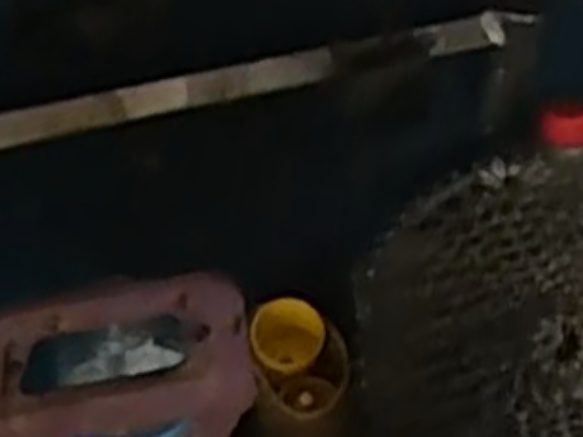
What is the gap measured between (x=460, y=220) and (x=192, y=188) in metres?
0.168

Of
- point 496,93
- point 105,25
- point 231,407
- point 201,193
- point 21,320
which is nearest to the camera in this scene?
point 21,320

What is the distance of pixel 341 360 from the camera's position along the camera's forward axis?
698 millimetres

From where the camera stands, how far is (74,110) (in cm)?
56.9

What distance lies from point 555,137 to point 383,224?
0.382 feet

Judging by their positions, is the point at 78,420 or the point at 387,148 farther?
the point at 387,148

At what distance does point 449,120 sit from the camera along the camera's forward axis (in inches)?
26.78

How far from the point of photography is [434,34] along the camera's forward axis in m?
0.646

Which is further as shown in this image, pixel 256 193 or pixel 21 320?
pixel 256 193

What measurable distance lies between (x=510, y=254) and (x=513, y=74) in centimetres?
10.2

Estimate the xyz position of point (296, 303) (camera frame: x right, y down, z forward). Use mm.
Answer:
(3, 48, 690)

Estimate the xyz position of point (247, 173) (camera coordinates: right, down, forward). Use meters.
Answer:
(-0.023, -0.024, 0.632)

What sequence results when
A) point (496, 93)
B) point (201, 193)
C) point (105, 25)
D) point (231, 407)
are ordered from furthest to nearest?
point (496, 93), point (201, 193), point (105, 25), point (231, 407)

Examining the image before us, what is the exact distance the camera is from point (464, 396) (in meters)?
0.686

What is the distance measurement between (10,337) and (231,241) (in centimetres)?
28.0

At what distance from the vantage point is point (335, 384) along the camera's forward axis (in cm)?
69.8

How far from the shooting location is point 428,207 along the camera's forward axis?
2.293ft

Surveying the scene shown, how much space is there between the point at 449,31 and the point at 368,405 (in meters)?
0.215

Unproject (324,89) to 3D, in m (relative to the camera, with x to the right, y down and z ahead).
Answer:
(0.017, -0.066, 0.621)

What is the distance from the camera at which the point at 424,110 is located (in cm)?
66.5

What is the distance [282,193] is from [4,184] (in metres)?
0.152

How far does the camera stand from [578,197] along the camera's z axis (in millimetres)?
713

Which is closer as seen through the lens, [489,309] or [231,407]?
[231,407]
